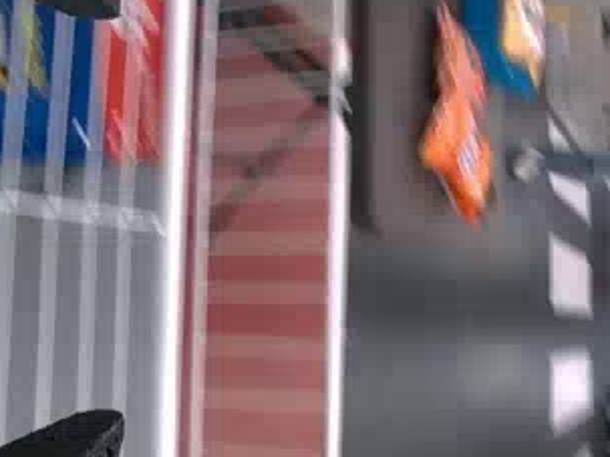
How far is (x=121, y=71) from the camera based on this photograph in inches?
17.00

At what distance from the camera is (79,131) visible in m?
0.424

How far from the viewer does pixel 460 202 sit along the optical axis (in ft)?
4.577

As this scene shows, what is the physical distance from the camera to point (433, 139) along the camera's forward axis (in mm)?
1269

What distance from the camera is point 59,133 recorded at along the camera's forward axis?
16.64 inches

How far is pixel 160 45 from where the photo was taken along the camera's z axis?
0.451 metres

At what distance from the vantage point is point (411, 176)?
1.256 metres

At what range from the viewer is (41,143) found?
424mm

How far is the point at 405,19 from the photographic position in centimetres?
126.8
